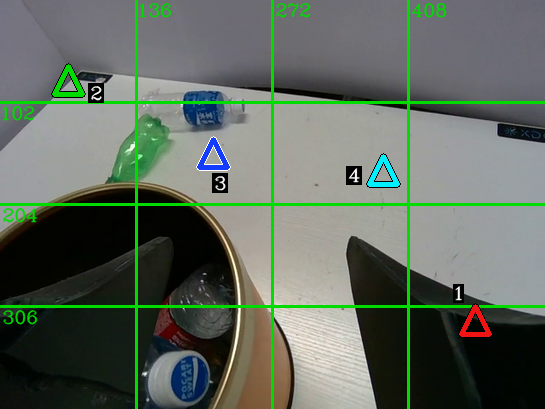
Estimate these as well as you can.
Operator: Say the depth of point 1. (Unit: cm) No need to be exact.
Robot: 6 cm.
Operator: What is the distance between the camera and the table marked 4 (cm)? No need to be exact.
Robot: Somewhere near 56 cm.
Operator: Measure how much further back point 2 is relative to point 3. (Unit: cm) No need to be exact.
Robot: 25 cm farther.
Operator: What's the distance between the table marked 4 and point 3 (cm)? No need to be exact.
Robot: 31 cm or so.
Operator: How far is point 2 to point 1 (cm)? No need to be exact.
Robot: Roughly 108 cm.
